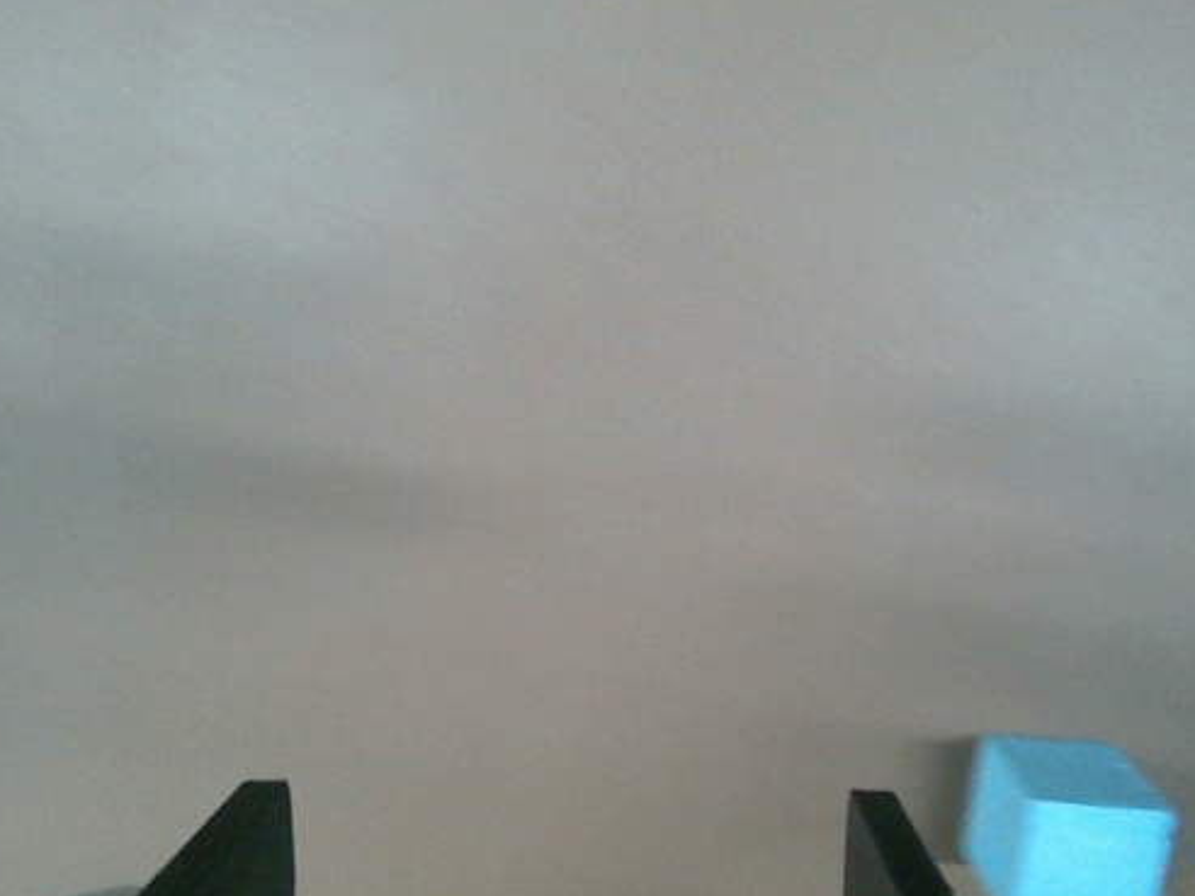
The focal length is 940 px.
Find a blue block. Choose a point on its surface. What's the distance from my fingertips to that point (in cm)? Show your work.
Where the fingertips would meet: pixel (570, 842), depth ≈ 16.4 cm
Blue block: pixel (1067, 834), depth ≈ 37.2 cm
Ahead = object depth - fingertip depth = 37.2 - 16.4 = 20.8 cm
Right of the fingertips ≈ 18.4 cm
Down from the fingertips ≈ 7.6 cm
Straight-line distance = √(ahead² + right² + down²) = √(20.8² + 18.4² + 7.6²) = 28.8 cm
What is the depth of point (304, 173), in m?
0.395
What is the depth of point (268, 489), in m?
0.425
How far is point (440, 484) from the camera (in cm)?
41.9
